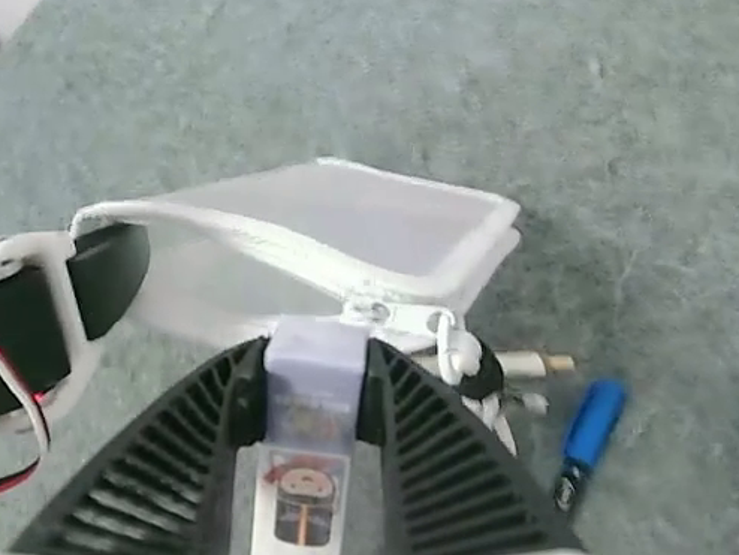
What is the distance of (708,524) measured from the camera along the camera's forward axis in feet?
1.085

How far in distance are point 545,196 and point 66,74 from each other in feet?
1.663

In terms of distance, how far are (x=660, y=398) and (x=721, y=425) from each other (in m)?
0.030

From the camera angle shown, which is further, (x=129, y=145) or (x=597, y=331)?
(x=129, y=145)

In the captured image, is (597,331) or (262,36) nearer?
(597,331)

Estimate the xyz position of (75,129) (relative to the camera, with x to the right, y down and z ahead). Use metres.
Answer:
(-0.277, -0.139, 0.625)

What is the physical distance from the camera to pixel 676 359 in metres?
0.371

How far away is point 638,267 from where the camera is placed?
40.3 cm

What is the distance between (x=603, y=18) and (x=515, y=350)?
0.287 m

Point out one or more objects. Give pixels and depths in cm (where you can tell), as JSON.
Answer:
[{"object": "tube", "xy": [307, 407], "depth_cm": 12.8}, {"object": "pouch", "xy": [326, 243]}]

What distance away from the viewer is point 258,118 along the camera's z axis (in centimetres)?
56.2

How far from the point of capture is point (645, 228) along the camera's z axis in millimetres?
415

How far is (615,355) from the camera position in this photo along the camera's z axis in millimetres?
379

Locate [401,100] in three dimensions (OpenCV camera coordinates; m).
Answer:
(0.025, -0.140, 0.529)

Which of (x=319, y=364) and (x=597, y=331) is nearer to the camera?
(x=319, y=364)

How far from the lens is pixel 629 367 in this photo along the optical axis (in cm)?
37.4

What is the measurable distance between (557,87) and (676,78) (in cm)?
7.9

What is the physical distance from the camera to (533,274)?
417 mm
